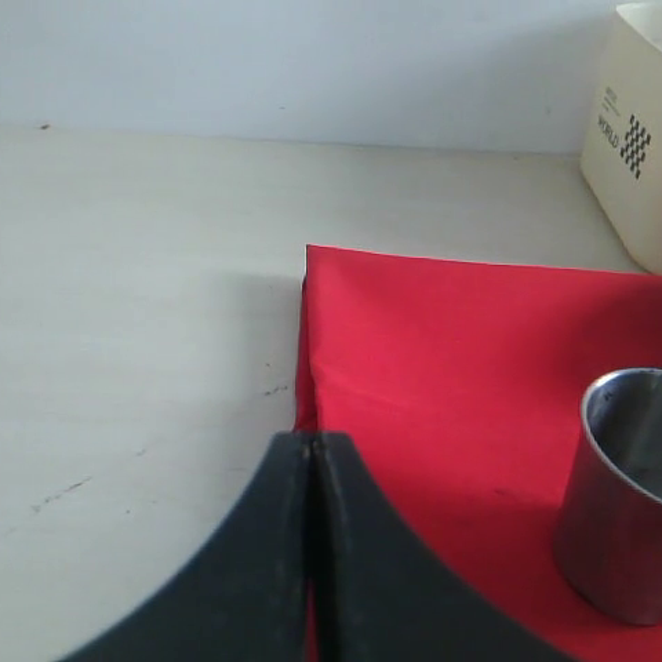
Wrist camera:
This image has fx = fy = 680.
With respect to the cup, the fingertips show up on the left side of the frame.
With respect to the cup, the cloth at (448, 345) is positioned to the left in the frame.
the depth move for the cloth at (448, 345) to reach the cup, relative to the camera, is closer
